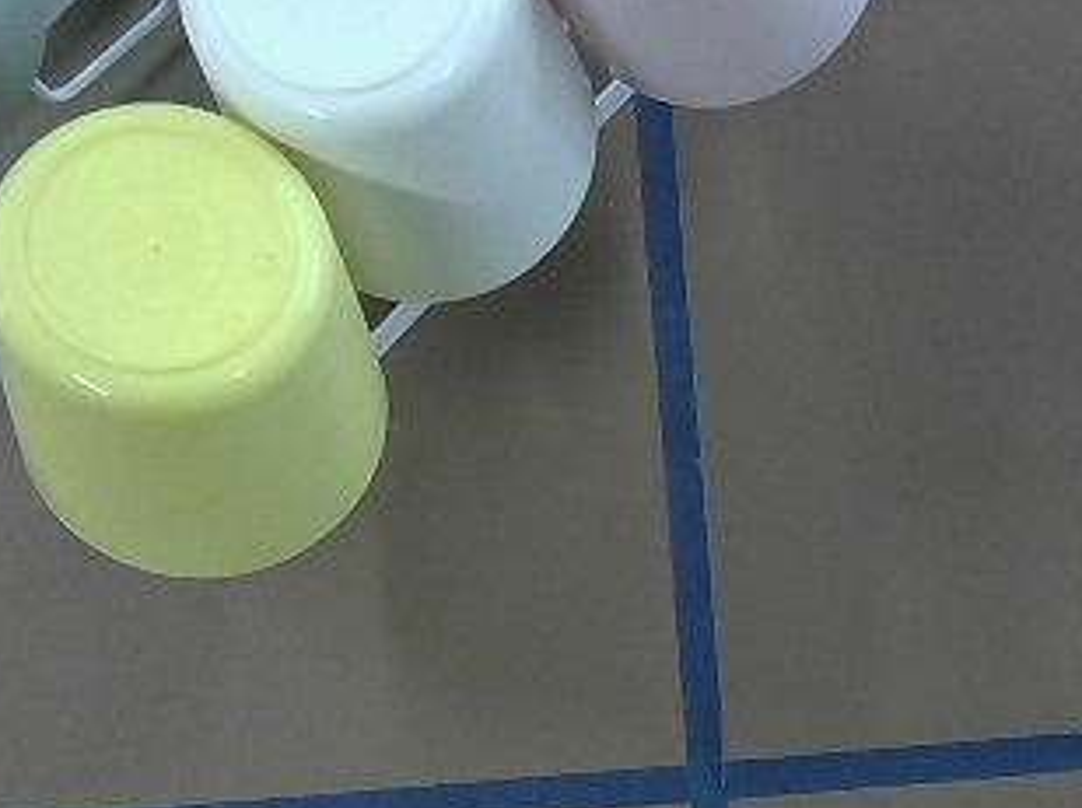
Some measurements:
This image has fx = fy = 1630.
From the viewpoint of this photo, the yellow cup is 27 cm away.
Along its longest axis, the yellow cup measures 9 cm.
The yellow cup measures 6 cm across.
